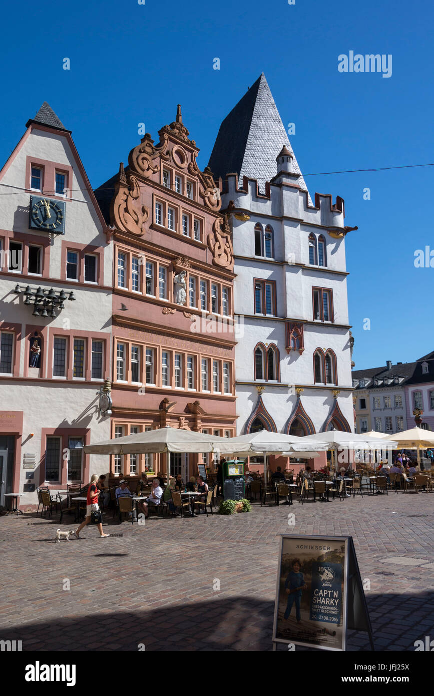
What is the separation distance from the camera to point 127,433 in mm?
26688

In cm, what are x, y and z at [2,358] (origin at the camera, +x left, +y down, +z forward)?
(857, 43, 2325)

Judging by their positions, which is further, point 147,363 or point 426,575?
point 147,363

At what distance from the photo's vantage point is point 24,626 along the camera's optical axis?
7398mm

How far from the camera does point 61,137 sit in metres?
26.3

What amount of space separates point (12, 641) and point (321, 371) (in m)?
33.3

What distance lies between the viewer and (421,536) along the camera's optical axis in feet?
47.8

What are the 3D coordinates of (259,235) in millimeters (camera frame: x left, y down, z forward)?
(-2756, -7312, 37719)

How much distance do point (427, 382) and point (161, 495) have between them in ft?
197

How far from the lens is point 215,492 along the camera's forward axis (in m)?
26.6

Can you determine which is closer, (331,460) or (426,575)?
(426,575)

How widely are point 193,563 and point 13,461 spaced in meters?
13.7

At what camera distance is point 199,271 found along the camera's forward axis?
3262 cm

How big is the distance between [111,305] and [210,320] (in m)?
7.81

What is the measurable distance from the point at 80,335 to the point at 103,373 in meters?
1.99

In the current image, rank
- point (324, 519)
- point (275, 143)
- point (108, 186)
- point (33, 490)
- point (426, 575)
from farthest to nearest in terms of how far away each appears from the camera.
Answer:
point (275, 143)
point (108, 186)
point (33, 490)
point (324, 519)
point (426, 575)

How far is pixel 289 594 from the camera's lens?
5.87 m

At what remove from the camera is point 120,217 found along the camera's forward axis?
27.8 meters

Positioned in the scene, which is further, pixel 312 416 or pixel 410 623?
pixel 312 416

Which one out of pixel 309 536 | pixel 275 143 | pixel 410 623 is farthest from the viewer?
pixel 275 143

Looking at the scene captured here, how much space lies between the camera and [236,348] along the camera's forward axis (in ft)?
115

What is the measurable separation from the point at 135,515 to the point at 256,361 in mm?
17952

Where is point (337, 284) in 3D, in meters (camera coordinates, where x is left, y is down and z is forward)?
(-8.31, -4.36, 40.12)
